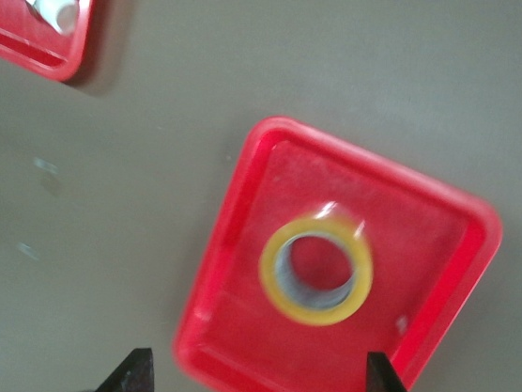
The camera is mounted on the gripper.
1. Suppose you drive the end effector forward by 0.5 m. Would you still come up short of the tape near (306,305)?
A. Yes B. No
B. No
2. Lateral offset, tool tip to the tape?
A. right 0.03 m B. left 0.03 m
A. right 0.03 m
